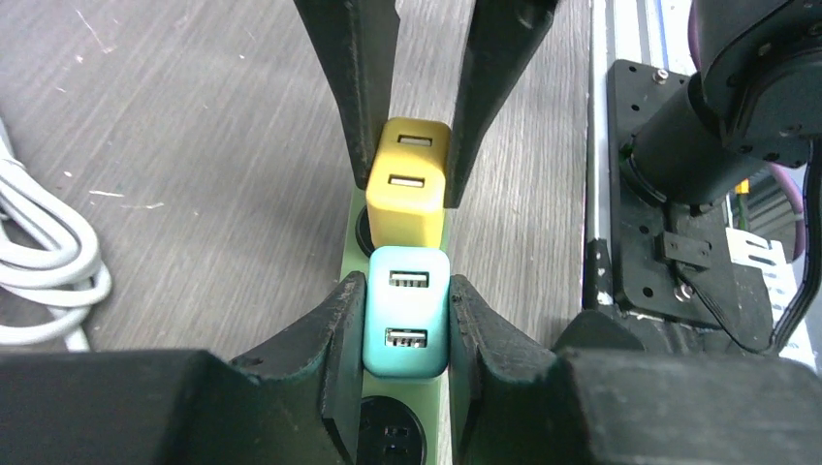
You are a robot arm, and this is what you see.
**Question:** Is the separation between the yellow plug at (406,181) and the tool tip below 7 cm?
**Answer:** yes

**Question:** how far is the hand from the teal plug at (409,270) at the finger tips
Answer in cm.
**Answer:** Something like 2.1 cm.

